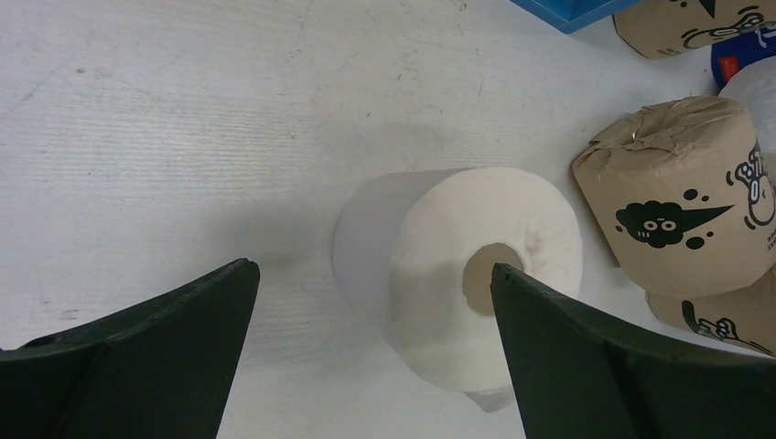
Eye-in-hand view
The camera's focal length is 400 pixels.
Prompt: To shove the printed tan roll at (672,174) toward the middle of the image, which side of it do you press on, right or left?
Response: right

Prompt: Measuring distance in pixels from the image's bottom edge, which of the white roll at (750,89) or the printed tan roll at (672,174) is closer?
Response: the printed tan roll

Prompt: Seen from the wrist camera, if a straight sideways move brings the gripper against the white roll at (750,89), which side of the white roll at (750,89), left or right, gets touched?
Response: left

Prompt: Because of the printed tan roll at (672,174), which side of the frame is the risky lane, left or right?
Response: right

